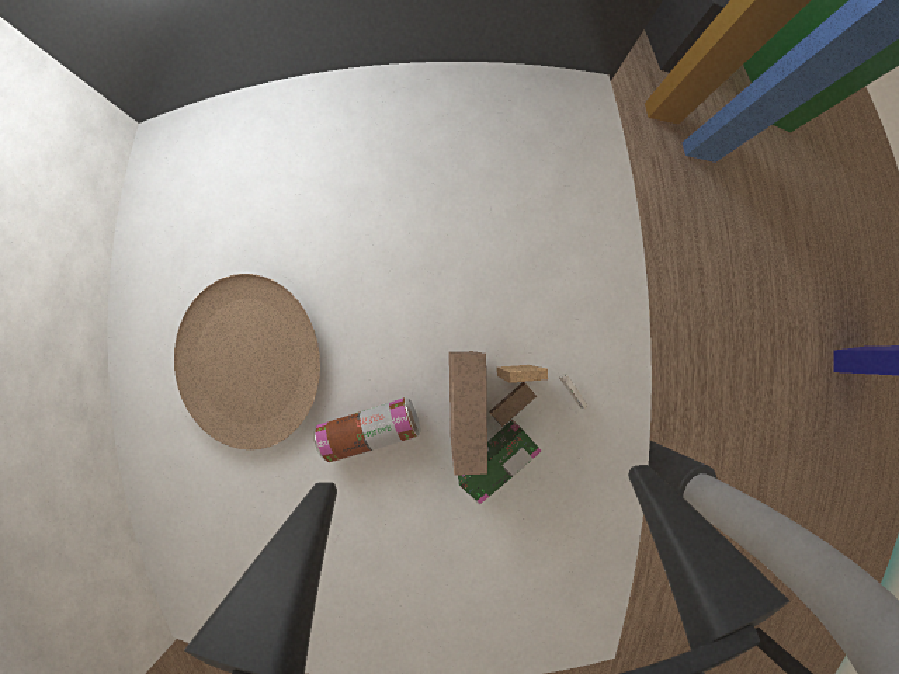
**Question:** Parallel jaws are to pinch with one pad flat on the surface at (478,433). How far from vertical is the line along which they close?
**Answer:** 1 deg

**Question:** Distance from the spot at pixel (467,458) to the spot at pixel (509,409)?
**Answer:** 0.150 m

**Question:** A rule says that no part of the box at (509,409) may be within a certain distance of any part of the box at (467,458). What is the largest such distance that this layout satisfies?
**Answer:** 0.020 m

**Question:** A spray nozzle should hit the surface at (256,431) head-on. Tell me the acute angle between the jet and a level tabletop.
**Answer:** 70 deg

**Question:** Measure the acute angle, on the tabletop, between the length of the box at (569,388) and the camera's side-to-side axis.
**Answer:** 53 deg

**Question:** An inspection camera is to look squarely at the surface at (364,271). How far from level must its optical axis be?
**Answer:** 90 deg

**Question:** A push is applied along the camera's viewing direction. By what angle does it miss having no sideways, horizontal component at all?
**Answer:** 2 deg

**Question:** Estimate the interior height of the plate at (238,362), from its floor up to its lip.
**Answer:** 0.018 m

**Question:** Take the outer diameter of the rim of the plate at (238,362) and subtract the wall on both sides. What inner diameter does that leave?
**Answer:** 0.252 m

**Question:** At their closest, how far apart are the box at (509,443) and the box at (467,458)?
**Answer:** 0.016 m

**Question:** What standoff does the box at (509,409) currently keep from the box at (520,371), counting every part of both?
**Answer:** 0.010 m

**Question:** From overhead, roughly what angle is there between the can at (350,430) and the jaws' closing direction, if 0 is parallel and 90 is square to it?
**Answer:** 17 deg

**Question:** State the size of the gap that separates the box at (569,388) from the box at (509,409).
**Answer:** 0.042 m

